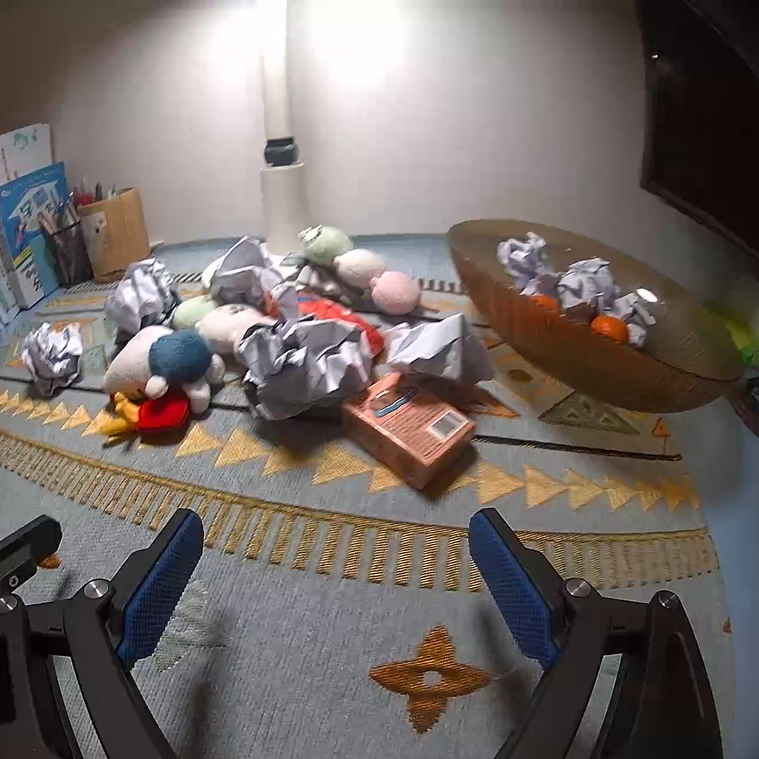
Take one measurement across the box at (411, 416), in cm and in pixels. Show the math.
Real size ~ 4.3 cm
Endpoints: (378, 459), (430, 393)
Apparent size = sqrt((430 - 378)**2 + (459 - 393)**2) = 84 px
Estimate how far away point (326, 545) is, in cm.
14.6
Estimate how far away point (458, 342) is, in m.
0.174
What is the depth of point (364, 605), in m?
0.126
